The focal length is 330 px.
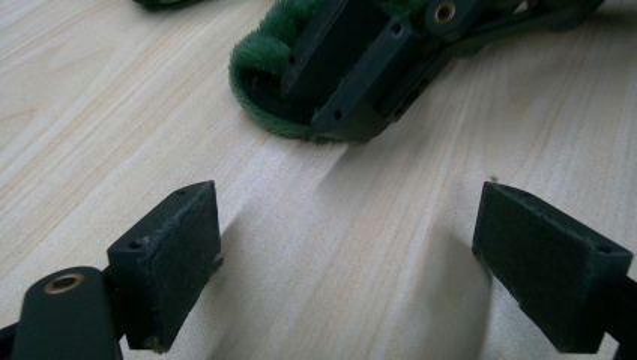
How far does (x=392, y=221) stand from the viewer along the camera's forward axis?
4.22 inches

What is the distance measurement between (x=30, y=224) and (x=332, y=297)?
101 mm

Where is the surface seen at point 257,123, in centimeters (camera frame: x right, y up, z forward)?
(-2.4, 2.2, 12.6)

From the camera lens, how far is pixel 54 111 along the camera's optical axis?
0.128 meters

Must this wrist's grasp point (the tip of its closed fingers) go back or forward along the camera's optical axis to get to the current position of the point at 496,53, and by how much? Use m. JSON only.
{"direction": "forward", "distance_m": 0.031}

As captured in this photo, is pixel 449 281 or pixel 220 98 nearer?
pixel 449 281

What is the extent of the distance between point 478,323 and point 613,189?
7.1 centimetres

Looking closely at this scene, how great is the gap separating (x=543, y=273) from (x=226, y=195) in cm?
9.0

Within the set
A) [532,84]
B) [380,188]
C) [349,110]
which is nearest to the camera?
[349,110]

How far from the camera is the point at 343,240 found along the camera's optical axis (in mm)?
104

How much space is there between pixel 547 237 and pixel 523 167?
65 millimetres

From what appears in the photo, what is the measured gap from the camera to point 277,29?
111 mm

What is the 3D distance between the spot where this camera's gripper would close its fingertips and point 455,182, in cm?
3.9

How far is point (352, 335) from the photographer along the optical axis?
0.091 meters

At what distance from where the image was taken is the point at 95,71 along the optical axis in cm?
13.9

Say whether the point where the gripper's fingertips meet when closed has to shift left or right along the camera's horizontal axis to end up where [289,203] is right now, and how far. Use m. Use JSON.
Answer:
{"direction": "left", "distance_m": 0.019}

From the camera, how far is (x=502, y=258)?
3.05 inches

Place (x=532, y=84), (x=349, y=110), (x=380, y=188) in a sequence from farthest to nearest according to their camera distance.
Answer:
1. (x=532, y=84)
2. (x=380, y=188)
3. (x=349, y=110)

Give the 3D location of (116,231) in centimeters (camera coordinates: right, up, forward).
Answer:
(-6.6, -1.7, 10.5)

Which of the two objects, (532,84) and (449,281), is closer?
(449,281)

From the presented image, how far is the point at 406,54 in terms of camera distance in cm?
8.5

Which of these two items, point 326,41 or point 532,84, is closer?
point 326,41

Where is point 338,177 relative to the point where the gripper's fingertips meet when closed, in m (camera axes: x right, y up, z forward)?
(-0.003, 0.008, 0.001)

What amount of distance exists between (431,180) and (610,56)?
0.360 ft

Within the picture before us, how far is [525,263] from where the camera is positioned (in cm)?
6.9

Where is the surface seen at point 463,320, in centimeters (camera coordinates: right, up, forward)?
(4.2, -4.0, 9.3)

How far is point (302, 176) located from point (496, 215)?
62 millimetres
